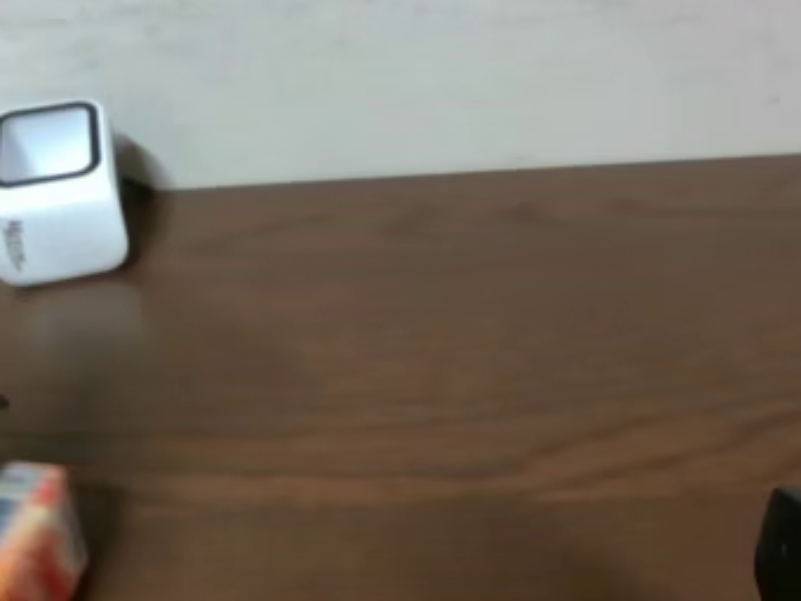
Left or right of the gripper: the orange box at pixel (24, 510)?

left

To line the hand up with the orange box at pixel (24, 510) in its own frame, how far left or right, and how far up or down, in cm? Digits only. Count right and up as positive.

(-11.4, -10.4)

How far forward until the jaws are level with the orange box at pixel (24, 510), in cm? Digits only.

12.9

